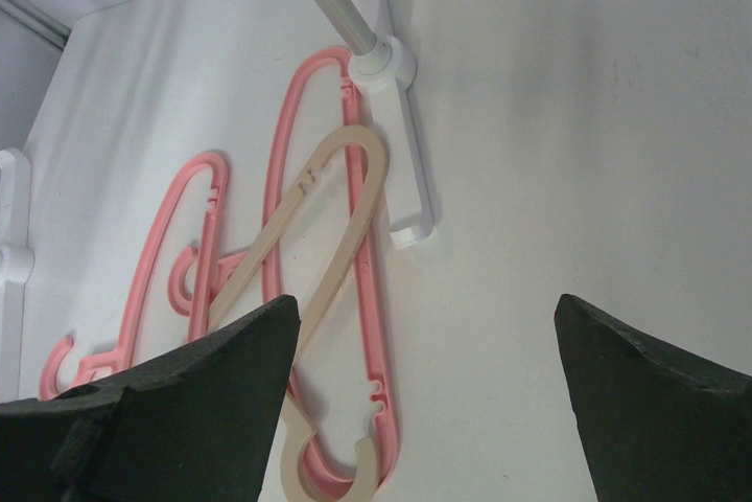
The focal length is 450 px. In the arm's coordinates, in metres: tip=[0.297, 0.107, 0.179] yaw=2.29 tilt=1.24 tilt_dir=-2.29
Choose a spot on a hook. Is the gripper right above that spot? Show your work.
Hook: pixel (300, 428)
Spot straight below the gripper: (522, 352)
Error right in the image ~ -0.165 m
Error up in the image ~ -0.049 m
Image right, in the arm's axes = (cos(yaw), sin(yaw)) = (cos(2.29), sin(2.29)) = (-0.659, 0.752)
Image up, in the arm's axes = (-sin(yaw), cos(yaw)) = (-0.752, -0.659)
Move = error right * image right + error up * image up = -0.165 * (-0.659, 0.752) + (-0.049) * (-0.752, -0.659) = (0.146, -0.092) m
Target = tip + move = (0.297, 0.107) + (0.146, -0.092) = (0.443, 0.015) m
Distance to move = sqrt(0.146**2 + (-0.092)**2) = 0.173 m
Lined up (within 0.02 m)? 0.173 >= 0.02, so no
